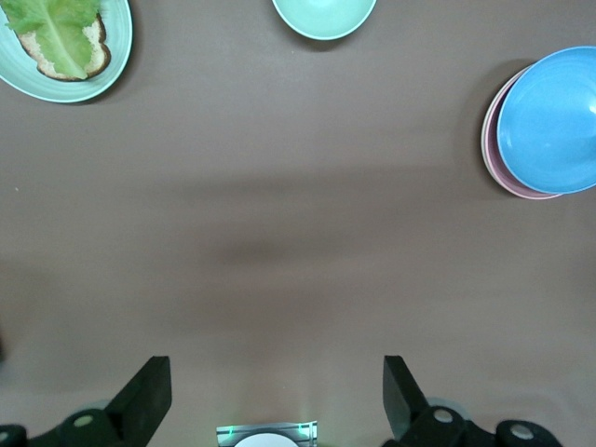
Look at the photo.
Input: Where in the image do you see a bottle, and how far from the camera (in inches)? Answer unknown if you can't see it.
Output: unknown
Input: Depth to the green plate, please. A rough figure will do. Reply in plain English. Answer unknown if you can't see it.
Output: Roughly 19 inches from the viewpoint.
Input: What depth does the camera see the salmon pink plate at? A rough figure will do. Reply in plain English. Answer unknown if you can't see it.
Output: It's roughly 22 inches from the lens.
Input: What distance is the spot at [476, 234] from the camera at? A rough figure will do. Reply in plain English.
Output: Around 23 inches.
